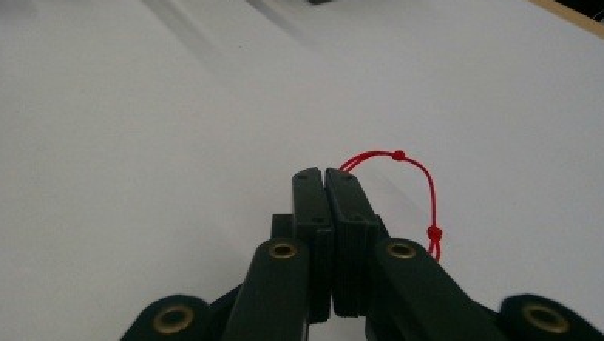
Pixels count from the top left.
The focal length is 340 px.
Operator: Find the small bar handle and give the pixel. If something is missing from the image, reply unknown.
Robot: unknown
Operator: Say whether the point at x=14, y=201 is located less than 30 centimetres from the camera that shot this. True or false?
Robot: True.
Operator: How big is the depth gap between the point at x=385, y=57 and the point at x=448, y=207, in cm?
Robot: Roughly 7.6 centimetres.
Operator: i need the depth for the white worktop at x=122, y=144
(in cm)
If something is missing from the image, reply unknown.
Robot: Estimated at 16.4 centimetres.
